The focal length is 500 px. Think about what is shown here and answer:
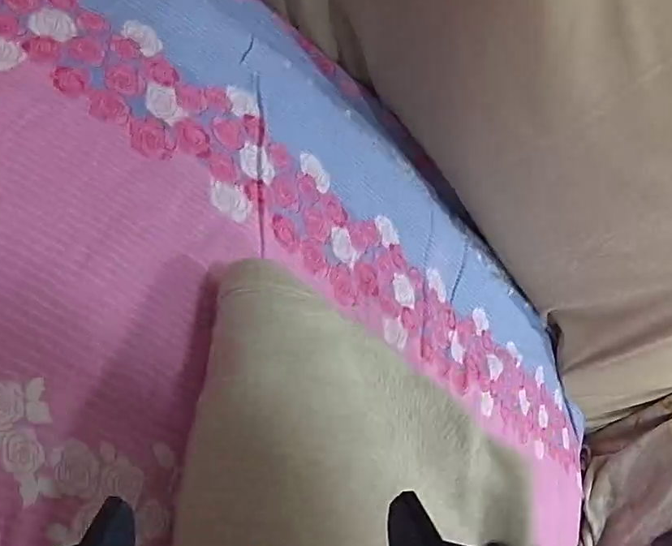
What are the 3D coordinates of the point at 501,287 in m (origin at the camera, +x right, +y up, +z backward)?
(0.239, -0.013, -0.695)

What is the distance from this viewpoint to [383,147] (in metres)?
0.588

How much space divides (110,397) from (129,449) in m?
0.026

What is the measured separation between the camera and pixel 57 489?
173mm

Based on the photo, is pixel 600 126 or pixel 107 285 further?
pixel 600 126

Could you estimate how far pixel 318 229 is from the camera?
400 mm

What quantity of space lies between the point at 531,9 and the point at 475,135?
18.5 cm

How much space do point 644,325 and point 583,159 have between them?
1.059 feet

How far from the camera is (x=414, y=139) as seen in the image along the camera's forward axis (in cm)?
67.8

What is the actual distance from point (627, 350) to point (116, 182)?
0.760 metres

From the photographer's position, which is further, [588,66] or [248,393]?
[588,66]

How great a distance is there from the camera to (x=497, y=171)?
23.48 inches

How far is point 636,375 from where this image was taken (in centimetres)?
74.0

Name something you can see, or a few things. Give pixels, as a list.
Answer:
- cream knitted garment (326, 493)
- blue band (180, 31)

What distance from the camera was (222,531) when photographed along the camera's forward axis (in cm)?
18.1

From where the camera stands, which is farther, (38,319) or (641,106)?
(641,106)

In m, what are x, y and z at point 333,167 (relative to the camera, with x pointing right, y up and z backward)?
(0.000, 0.099, -0.463)

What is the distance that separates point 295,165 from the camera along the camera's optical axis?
41.0cm
